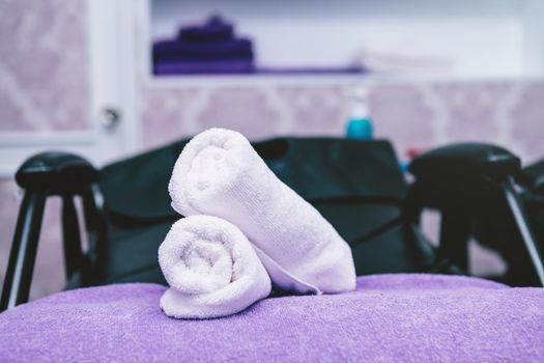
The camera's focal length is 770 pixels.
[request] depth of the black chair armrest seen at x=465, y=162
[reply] 97.7 centimetres
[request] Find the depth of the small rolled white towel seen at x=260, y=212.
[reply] 78.5 centimetres
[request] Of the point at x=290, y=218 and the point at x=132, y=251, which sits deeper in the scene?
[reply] the point at x=132, y=251
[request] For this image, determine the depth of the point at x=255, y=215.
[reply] 78.4 centimetres
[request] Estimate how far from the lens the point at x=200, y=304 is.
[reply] 75.5 centimetres
